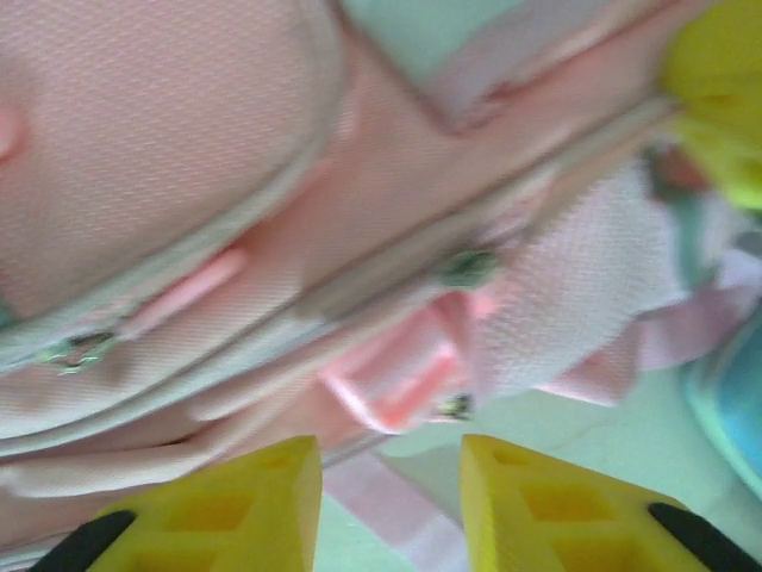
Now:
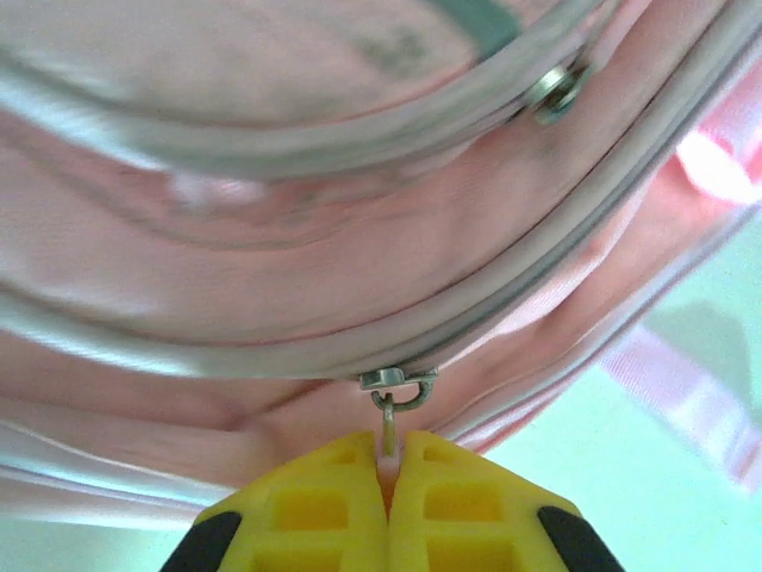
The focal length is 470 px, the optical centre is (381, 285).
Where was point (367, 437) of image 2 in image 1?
on the gripper
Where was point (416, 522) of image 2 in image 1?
on the gripper
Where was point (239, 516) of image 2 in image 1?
on the gripper
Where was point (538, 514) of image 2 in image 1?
on the gripper
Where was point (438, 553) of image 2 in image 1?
on the gripper
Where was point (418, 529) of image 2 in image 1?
on the gripper
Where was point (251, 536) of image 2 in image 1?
on the gripper
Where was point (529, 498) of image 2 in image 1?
on the gripper
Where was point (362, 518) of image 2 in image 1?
on the gripper
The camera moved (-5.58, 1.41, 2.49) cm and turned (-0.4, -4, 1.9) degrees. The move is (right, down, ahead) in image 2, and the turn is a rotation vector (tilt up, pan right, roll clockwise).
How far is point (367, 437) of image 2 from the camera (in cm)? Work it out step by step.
Match in image 1: it moves with the camera, so can't triangulate
Depth by eye ≈ 8.8 cm
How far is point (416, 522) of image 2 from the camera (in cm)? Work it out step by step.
Match in image 1: it moves with the camera, so can't triangulate
Depth by eye ≈ 6.2 cm
